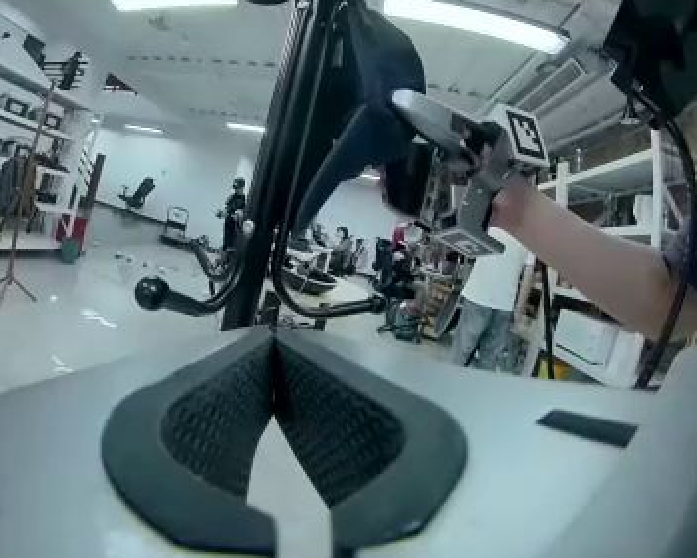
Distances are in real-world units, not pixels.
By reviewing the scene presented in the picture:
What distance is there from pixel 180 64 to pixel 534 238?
4.019m

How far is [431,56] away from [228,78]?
7.432 feet

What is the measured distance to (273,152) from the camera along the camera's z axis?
24.8cm

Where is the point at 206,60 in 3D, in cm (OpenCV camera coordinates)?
(-158.0, -248.5, 258.0)

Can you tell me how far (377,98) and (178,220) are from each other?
4806mm

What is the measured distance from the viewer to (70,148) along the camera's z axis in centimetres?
219.7

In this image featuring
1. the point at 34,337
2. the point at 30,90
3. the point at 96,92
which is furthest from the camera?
the point at 96,92

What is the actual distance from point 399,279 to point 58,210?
4555 millimetres

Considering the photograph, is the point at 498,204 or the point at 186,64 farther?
the point at 186,64

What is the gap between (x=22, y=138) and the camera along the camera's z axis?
1.502 m

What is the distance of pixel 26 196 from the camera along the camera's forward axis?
48.02 inches

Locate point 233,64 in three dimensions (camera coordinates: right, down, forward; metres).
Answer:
(-1.231, -2.408, 2.654)

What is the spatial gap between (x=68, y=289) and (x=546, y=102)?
14.802 ft

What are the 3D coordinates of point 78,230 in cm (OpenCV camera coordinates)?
(-289.8, -34.4, 245.0)

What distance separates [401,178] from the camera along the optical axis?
11.92 inches

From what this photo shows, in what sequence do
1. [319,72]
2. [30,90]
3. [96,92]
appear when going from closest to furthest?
[319,72], [30,90], [96,92]

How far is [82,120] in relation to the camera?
84.73 inches

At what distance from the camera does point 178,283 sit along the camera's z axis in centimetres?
326.0

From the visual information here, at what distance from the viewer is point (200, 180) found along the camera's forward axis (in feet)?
12.980

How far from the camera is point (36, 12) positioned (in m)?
1.136

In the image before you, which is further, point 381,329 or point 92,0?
point 381,329

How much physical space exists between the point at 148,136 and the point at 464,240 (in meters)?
5.195

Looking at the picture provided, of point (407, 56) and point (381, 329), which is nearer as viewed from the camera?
point (407, 56)
